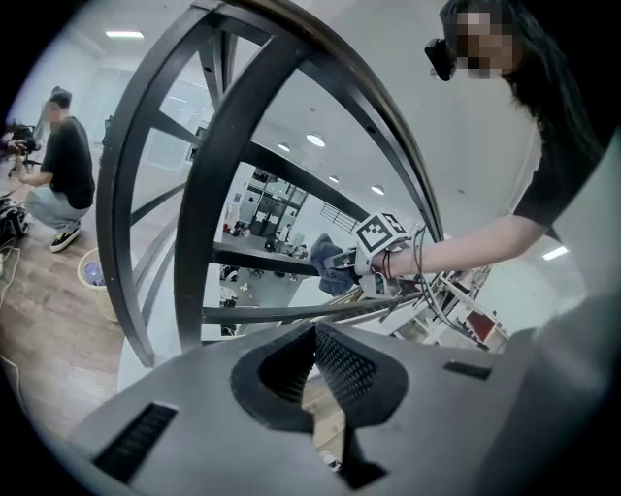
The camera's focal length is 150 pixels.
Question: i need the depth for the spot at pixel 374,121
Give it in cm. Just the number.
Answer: 24.2

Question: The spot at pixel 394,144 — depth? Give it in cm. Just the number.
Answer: 29.4

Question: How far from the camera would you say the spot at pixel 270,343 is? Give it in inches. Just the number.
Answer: 2.8

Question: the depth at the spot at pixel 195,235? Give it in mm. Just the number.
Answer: 194

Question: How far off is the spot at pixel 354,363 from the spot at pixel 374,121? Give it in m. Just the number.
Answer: 0.392

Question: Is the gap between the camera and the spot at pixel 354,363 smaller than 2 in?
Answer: no

